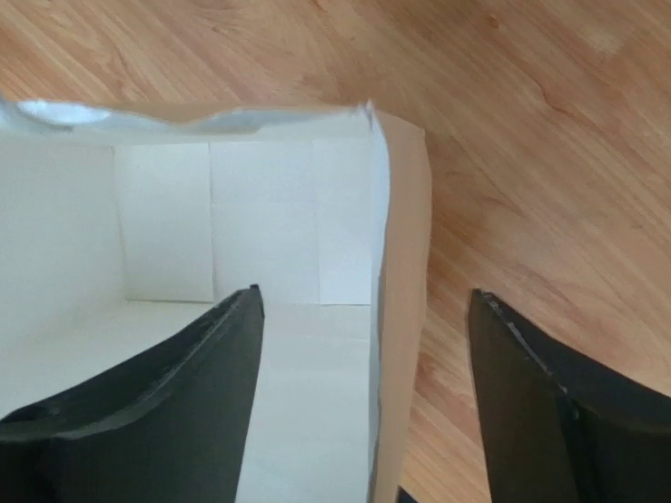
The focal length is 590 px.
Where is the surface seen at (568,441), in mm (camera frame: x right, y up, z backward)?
(29, -24, -72)

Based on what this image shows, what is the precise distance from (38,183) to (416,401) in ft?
0.867

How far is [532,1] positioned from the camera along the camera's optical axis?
0.340 m

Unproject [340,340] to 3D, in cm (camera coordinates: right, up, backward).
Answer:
(0.3, -5.2, -34.7)

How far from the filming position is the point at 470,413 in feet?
1.253

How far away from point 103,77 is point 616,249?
352 mm

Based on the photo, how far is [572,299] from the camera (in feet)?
1.179

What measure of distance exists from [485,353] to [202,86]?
0.318 meters

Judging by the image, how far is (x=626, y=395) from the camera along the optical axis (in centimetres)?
7.9

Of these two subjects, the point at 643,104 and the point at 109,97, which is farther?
the point at 109,97

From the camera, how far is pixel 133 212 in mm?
408

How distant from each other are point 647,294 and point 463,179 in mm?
133

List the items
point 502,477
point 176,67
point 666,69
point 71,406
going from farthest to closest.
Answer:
point 176,67, point 666,69, point 502,477, point 71,406

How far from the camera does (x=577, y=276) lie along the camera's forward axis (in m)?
0.357

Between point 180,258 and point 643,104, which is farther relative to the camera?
point 180,258

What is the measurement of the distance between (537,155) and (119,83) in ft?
0.916

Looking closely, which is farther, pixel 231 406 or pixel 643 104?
pixel 643 104

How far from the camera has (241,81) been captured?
382 mm

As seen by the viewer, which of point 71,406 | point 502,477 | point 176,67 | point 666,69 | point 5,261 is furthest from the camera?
point 176,67

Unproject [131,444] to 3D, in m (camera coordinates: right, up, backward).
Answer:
(-0.024, -0.023, -0.072)

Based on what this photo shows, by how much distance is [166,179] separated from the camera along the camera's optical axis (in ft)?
1.314

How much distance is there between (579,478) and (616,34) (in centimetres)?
33.7

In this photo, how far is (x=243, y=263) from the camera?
39.8cm
